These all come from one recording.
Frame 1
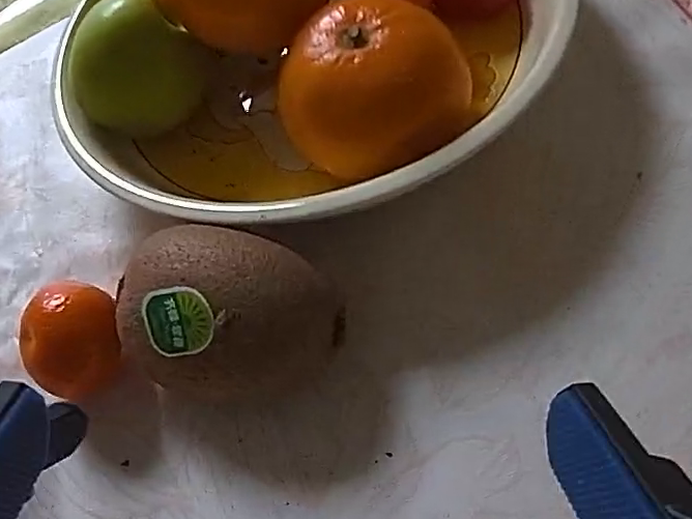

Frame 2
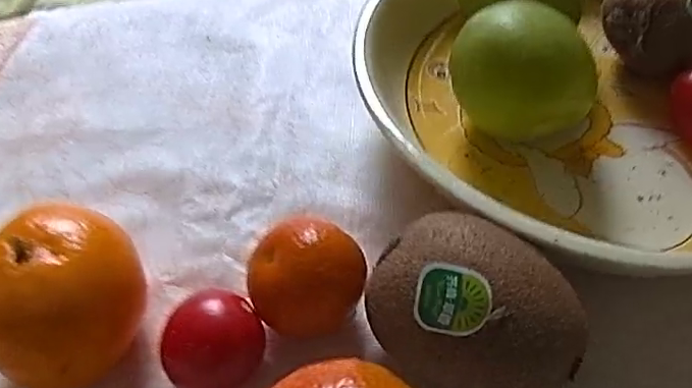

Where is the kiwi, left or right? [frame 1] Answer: left
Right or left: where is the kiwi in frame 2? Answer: right
